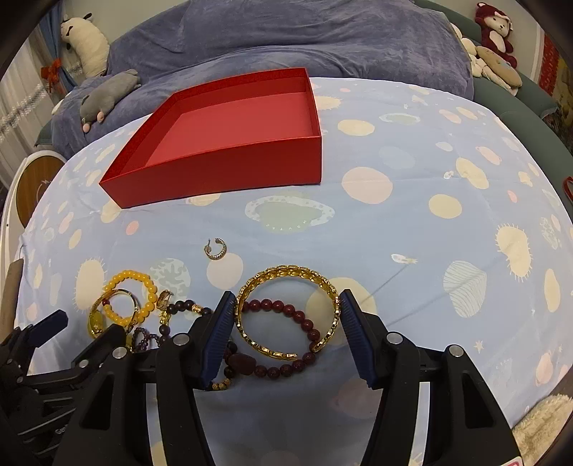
which is deeper the spot at (328, 171) or the spot at (432, 225)
Return JSON. Answer: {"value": "spot at (328, 171)"}
Which is closer: the spot at (385, 117), the spot at (250, 155)? Return JSON. Answer: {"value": "spot at (250, 155)"}
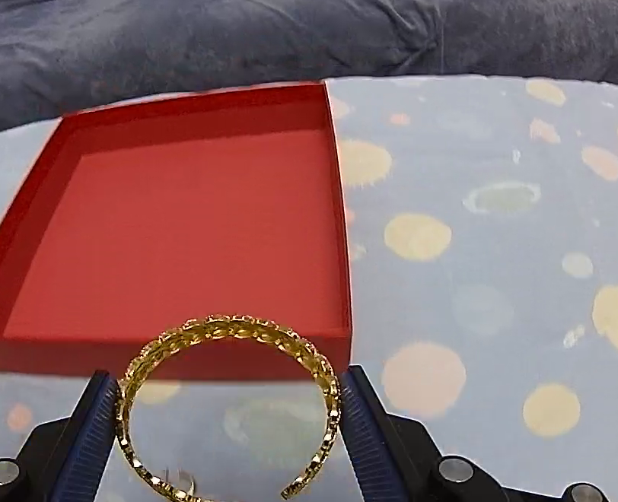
which is deeper the spot at (336, 261) or the spot at (460, 336)
Return JSON. Answer: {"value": "spot at (336, 261)"}
Which is closer: the spot at (409, 293), the spot at (392, 50)? Return JSON. Answer: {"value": "spot at (409, 293)"}
